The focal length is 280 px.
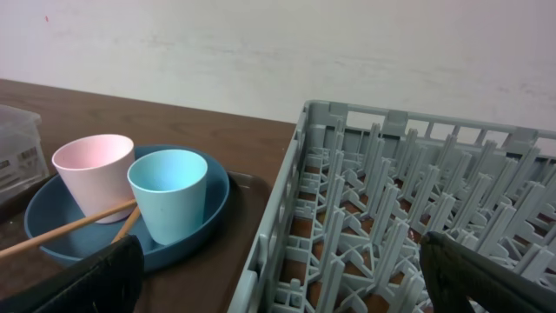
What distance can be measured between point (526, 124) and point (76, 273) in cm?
67.9

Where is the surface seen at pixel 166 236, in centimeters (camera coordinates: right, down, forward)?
(-11.1, 8.3, 28.6)

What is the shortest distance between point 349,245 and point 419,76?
1.214 feet

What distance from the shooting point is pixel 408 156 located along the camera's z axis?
1.408ft

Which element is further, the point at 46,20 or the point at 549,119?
the point at 46,20

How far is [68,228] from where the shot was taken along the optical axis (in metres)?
0.25

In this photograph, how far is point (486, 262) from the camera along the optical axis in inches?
2.89

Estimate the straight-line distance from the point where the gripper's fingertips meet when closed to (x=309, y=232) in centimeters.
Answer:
24.4

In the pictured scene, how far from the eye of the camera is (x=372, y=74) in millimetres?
531

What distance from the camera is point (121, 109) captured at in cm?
63.0

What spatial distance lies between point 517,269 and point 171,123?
0.58 meters

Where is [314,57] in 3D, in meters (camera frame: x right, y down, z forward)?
(0.074, -0.188, 0.542)

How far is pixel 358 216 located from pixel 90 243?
30.2cm

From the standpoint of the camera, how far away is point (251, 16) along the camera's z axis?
1.748ft

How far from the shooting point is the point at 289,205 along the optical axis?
0.30m

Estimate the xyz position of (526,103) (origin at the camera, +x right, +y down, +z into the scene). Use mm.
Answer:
(444, -91, 495)

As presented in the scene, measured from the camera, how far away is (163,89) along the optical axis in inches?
25.66

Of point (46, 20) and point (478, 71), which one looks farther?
point (46, 20)

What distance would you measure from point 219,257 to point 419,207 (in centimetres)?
24.9

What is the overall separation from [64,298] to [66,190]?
0.33m

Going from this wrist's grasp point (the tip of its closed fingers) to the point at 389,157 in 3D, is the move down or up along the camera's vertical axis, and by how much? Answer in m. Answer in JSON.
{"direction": "up", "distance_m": 0.031}

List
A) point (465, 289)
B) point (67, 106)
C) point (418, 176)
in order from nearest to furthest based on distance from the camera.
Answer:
point (465, 289) < point (418, 176) < point (67, 106)

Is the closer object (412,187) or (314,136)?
(412,187)

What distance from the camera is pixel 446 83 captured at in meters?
0.51

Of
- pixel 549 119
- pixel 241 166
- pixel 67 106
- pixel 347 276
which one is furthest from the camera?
pixel 67 106

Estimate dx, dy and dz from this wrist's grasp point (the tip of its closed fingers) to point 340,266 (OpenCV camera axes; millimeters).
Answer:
(47, 46, 109)

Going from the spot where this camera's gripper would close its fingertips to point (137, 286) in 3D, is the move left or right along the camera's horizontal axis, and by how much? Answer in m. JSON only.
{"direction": "left", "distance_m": 0.046}
